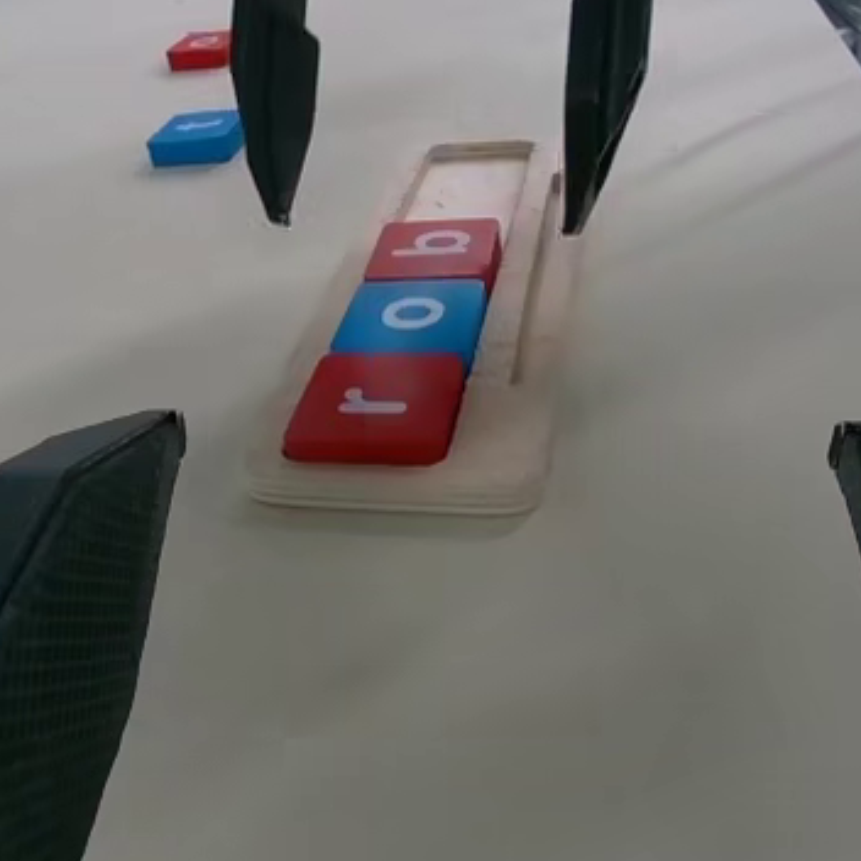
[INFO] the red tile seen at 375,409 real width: 36 millimeters
